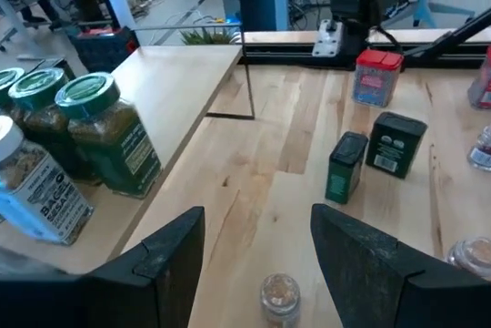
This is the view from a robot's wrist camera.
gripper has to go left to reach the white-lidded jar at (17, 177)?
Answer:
yes
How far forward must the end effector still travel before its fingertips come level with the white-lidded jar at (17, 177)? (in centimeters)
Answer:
around 8.8 cm
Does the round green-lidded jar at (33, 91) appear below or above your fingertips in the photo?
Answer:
above
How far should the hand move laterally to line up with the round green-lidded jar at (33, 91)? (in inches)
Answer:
left by 6.3 in
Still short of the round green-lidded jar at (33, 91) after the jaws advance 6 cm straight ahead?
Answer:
yes
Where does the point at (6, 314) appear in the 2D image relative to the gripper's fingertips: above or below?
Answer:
below
